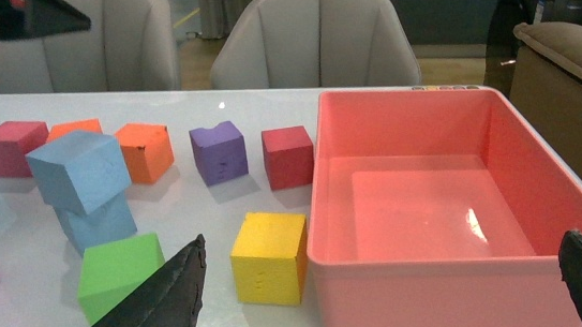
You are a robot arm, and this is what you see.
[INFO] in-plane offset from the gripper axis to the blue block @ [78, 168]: left by 25 centimeters; down by 15 centimeters
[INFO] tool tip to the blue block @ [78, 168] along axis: 26 centimeters
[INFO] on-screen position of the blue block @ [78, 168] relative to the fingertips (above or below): above
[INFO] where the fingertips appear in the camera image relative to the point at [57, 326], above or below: above
